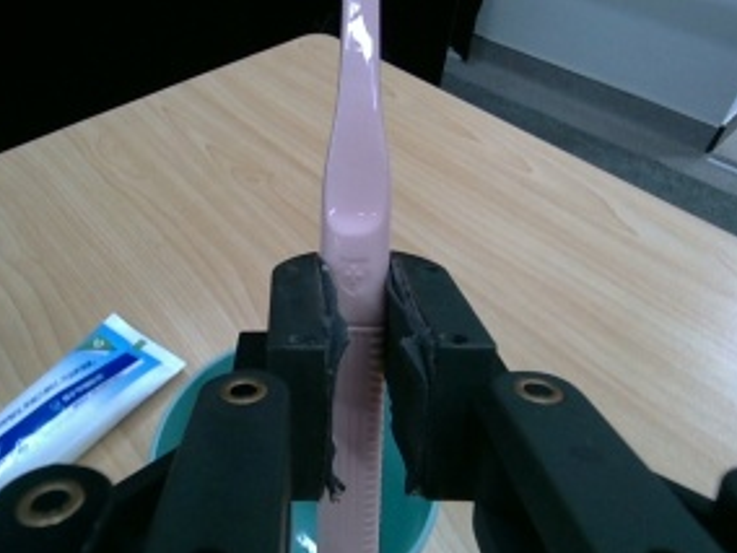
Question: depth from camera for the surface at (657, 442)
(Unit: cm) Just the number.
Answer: 28.8

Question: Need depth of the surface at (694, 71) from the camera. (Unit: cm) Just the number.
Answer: 143.5

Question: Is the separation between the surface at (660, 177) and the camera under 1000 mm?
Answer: no

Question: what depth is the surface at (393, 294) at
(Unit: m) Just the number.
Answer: 0.094

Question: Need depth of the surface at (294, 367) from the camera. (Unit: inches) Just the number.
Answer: 2.9

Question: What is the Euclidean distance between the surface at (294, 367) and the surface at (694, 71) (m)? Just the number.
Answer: 1.652

